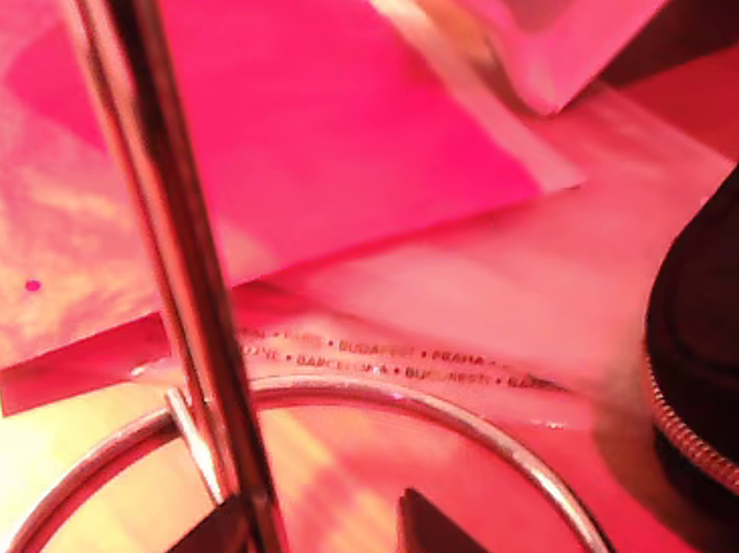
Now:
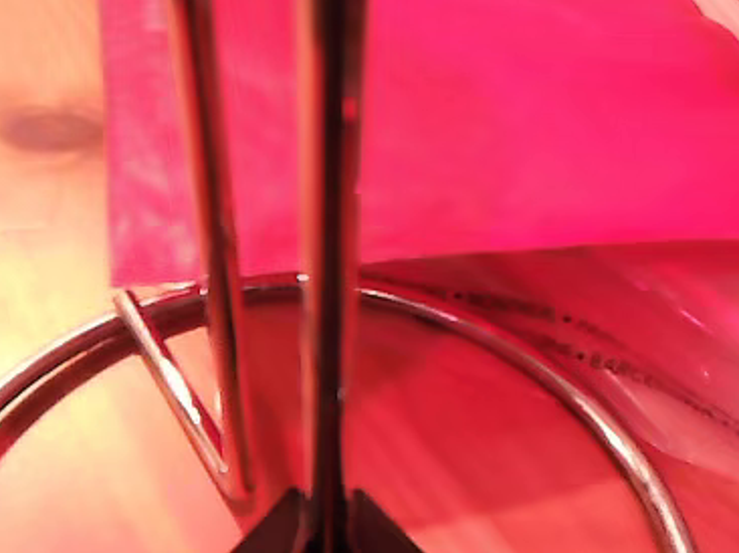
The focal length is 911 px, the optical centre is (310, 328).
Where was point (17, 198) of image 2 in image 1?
out of view
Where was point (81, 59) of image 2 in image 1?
out of view
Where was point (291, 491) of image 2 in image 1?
on the gripper
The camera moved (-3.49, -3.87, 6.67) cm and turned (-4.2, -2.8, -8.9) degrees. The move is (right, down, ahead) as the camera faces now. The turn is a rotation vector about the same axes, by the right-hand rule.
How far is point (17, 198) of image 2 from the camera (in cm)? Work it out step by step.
In image 1: out of view, so can't triangulate
Depth ≈ 21.4 cm
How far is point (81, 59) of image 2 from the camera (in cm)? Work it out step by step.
In image 1: out of view, so can't triangulate
Depth ≈ 24.7 cm
